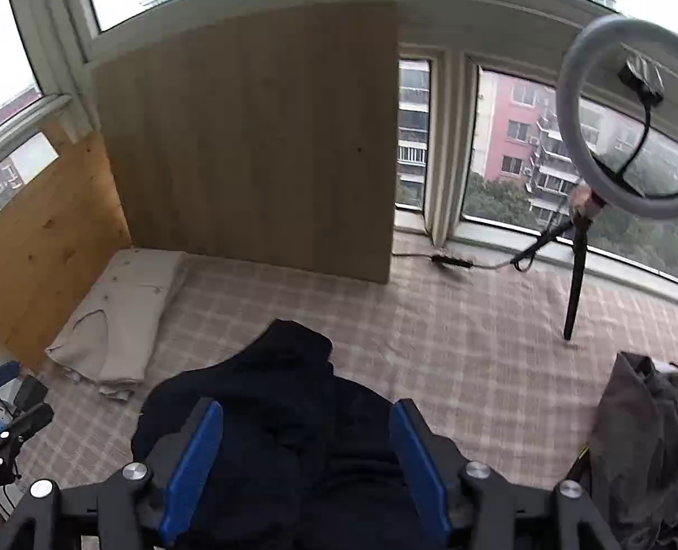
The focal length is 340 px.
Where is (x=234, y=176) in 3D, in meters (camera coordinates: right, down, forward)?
(-0.144, -0.142, 0.459)

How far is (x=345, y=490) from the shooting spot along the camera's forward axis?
1.000ft

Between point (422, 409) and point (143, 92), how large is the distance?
587mm

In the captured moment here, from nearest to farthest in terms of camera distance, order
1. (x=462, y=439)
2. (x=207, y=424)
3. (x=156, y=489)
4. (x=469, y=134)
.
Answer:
(x=156, y=489)
(x=207, y=424)
(x=462, y=439)
(x=469, y=134)

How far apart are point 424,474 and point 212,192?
1.625 ft

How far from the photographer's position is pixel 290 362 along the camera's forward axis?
0.39 metres

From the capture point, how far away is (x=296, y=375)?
38.8 cm

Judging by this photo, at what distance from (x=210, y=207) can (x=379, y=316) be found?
12.05 inches

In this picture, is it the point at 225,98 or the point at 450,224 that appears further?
the point at 450,224

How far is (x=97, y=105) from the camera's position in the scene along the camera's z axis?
43.7 centimetres

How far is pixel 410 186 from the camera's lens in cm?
57.8

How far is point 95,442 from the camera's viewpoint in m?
0.34

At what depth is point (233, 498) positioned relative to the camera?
29.6 centimetres

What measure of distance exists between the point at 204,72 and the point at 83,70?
0.33m

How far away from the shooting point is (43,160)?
1.453ft

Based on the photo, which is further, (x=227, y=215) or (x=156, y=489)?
(x=227, y=215)

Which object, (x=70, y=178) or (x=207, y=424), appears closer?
(x=207, y=424)

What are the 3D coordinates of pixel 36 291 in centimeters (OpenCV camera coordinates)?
(-54.7, 1.1, 44.5)

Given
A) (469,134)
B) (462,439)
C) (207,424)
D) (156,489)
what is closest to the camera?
(156,489)

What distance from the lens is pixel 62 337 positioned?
422mm

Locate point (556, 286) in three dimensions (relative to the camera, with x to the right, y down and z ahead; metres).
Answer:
(0.359, 0.009, 0.484)

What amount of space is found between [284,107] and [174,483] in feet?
1.33

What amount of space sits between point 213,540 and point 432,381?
12.29 inches
